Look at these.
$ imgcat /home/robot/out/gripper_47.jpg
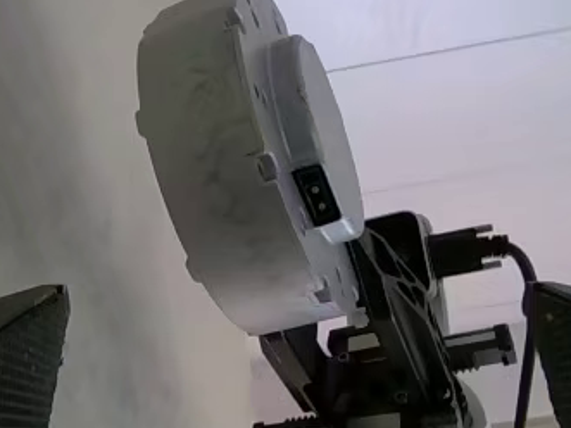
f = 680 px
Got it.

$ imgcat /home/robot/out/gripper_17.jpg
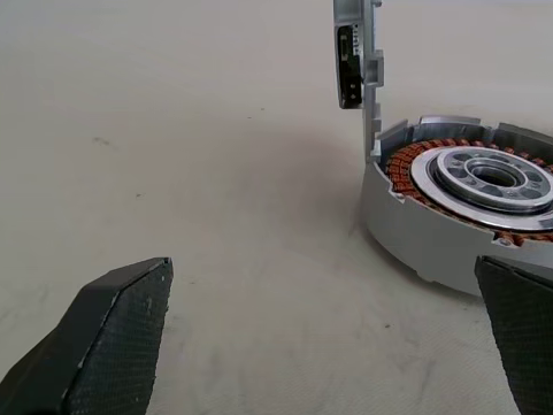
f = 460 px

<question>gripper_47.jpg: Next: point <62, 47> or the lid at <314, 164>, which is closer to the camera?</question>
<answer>The lid at <314, 164>.</answer>
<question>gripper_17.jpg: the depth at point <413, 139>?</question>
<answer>0.194 meters.</answer>
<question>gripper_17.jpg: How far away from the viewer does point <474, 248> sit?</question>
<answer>0.136 meters.</answer>
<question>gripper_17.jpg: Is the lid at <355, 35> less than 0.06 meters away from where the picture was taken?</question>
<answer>No.</answer>
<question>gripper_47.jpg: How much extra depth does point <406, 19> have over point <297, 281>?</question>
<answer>0.677 meters.</answer>
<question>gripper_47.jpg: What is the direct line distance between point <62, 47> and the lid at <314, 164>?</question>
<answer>0.177 meters.</answer>
